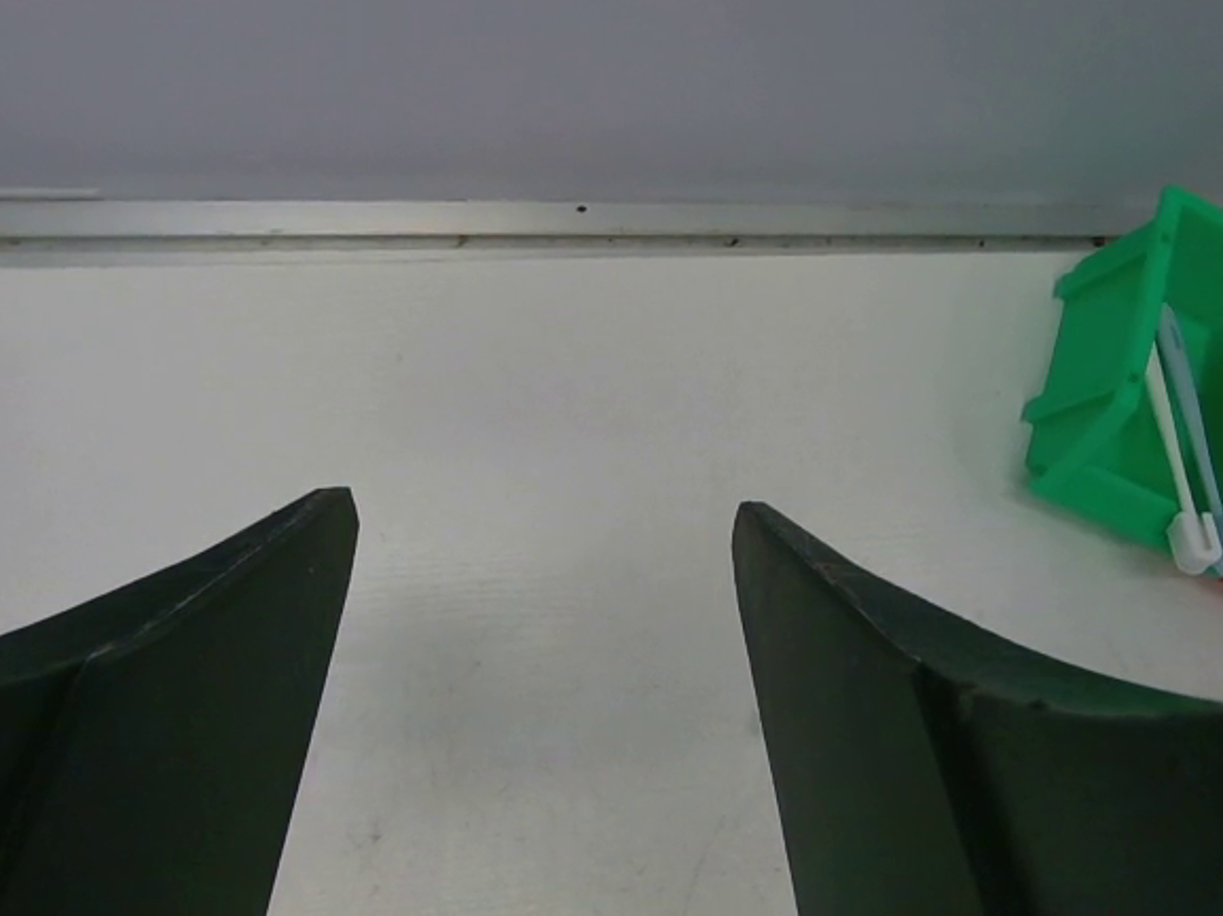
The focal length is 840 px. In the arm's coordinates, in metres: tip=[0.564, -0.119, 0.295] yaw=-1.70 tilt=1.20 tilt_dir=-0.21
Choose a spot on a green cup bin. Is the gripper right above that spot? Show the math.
Green cup bin: pixel (1084, 462)
Where the gripper would land: (457, 617)
Error right in the image ≈ 0.322 m
Error up in the image ≈ 0.082 m
Image right, in the arm's axes = (cos(yaw), sin(yaw)) = (cos(-1.70), sin(-1.70)) = (-0.129, -0.992)
Image up, in the arm's axes = (-sin(yaw), cos(yaw)) = (0.992, -0.129)
Move = error right × image right + error up × image up = 0.322 × (-0.129, -0.992) + 0.082 × (0.992, -0.129) = (0.040, -0.330) m
New position = tip + move = (0.564, -0.119) + (0.040, -0.330) = (0.604, -0.449) m
Length of the move = √(0.040² + (-0.330)²) = 0.332 m
Lined up (within 0.02 m)? 0.332 ≥ 0.02, so no
